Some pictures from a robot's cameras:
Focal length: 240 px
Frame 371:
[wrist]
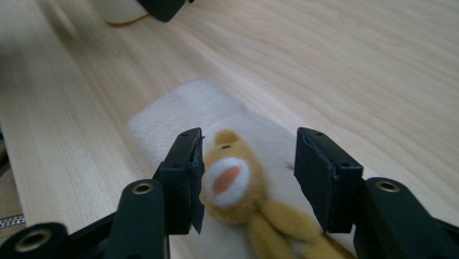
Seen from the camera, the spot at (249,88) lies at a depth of 218 mm.
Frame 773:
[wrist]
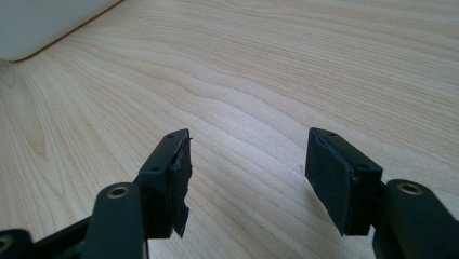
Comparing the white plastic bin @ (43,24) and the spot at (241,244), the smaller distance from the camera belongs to the spot at (241,244).
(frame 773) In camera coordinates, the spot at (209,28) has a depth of 231 mm.
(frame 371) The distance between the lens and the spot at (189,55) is 250 mm.
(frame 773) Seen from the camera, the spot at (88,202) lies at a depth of 138 mm.
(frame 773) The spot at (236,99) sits 162 mm from the camera.
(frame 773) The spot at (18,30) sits 275 mm from the camera.
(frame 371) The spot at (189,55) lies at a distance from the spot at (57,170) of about 159 mm.
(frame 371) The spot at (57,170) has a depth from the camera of 184 mm.
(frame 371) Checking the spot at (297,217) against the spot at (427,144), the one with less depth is the spot at (297,217).
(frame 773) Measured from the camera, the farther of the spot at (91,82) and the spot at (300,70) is the spot at (91,82).
